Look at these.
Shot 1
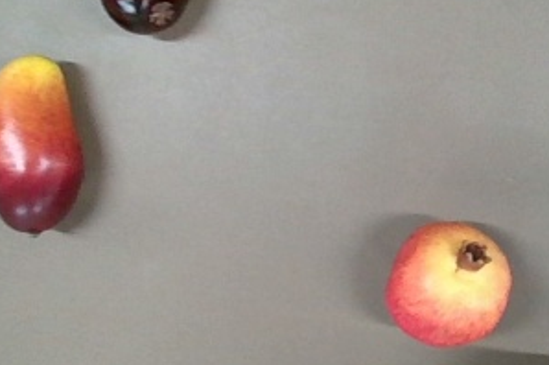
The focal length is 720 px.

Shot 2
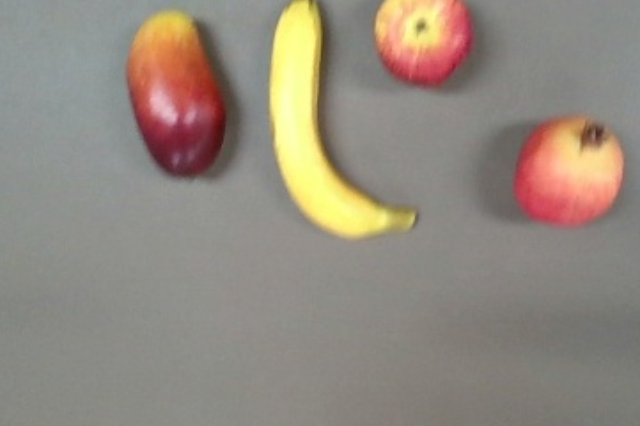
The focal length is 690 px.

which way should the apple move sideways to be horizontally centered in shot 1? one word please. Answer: left
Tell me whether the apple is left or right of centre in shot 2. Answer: right
